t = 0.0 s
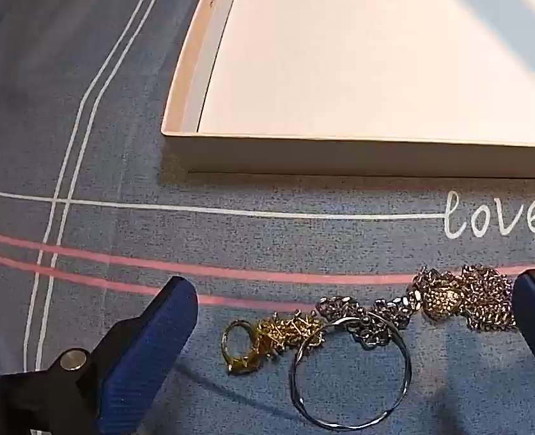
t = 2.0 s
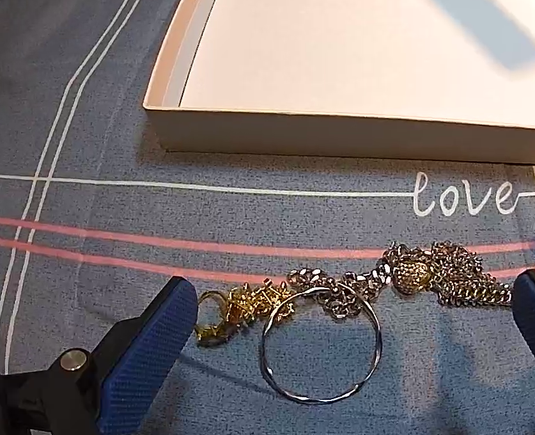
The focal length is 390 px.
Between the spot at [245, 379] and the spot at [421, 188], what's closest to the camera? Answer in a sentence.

Looking at the spot at [245, 379] and the spot at [421, 188], what sits nearer the lens is the spot at [245, 379].

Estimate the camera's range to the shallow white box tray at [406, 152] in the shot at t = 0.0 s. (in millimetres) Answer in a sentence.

The depth of the shallow white box tray at [406, 152] in the shot at t = 0.0 s is 166 mm.

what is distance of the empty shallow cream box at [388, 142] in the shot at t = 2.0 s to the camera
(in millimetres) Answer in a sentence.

The range from the camera to the empty shallow cream box at [388, 142] in the shot at t = 2.0 s is 185 mm.

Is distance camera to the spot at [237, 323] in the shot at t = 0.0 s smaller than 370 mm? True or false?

True

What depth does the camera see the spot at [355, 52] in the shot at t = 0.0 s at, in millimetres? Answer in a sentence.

Relative to the camera, the spot at [355, 52] in the shot at t = 0.0 s sits at a depth of 220 mm.

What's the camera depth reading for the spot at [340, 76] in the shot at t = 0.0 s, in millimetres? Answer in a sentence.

The spot at [340, 76] in the shot at t = 0.0 s lies at roughly 215 mm from the camera.

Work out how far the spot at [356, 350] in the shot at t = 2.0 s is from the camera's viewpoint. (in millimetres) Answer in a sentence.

The depth of the spot at [356, 350] in the shot at t = 2.0 s is 161 mm.

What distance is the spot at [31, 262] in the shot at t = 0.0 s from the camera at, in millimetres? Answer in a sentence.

In camera coordinates, the spot at [31, 262] in the shot at t = 0.0 s has a depth of 209 mm.

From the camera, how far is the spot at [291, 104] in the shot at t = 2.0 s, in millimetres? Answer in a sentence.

The spot at [291, 104] in the shot at t = 2.0 s appears at a camera distance of 217 mm.

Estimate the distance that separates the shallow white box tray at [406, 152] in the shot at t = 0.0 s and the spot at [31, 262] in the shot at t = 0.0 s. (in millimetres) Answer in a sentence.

The estimated distance from the spot at [31, 262] in the shot at t = 0.0 s to the shallow white box tray at [406, 152] in the shot at t = 0.0 s is 220 mm.

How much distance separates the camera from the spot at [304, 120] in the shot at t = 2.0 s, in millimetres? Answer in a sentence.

The picture puts the spot at [304, 120] in the shot at t = 2.0 s at a depth of 174 mm.

